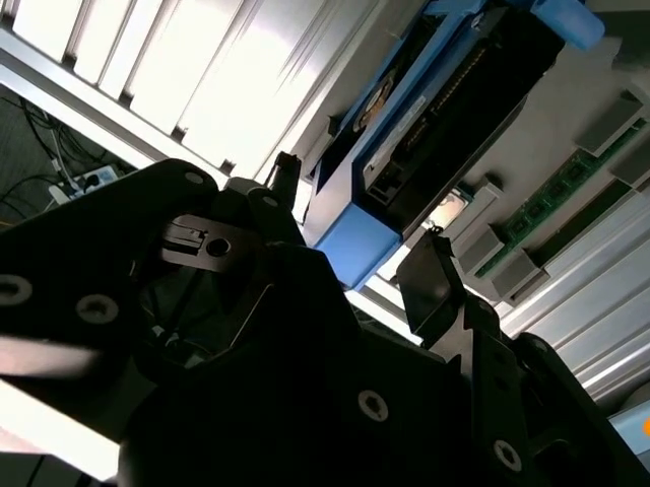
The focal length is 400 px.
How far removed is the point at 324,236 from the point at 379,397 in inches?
2.80

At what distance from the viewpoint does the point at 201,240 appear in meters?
0.10

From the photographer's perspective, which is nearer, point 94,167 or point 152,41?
point 152,41

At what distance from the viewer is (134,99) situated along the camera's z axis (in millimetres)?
268

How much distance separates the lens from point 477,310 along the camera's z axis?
0.11m

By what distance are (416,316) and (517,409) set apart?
2.11 inches

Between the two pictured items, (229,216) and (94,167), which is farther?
(94,167)

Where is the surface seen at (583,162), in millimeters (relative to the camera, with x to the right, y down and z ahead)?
(165, -50, 252)

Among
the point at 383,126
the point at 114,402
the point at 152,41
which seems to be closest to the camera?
the point at 114,402

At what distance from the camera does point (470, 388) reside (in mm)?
78

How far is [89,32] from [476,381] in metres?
0.29

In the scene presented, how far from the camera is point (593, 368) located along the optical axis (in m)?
0.37

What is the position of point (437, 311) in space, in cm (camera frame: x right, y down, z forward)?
(3.4, 2.1, 12.1)

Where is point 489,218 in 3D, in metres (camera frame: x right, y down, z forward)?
(0.120, -0.017, 0.290)

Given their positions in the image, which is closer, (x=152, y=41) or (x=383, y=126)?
(x=383, y=126)

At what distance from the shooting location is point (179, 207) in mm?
92

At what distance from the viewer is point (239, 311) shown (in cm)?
9.6

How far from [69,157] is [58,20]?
108.3 cm

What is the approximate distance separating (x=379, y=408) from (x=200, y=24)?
254 mm

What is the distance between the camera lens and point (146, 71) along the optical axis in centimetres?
25.9

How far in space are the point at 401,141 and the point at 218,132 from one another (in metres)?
0.19

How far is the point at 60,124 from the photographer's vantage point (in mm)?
1110

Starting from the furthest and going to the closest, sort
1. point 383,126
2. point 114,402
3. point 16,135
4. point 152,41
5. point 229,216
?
point 16,135 → point 152,41 → point 383,126 → point 229,216 → point 114,402
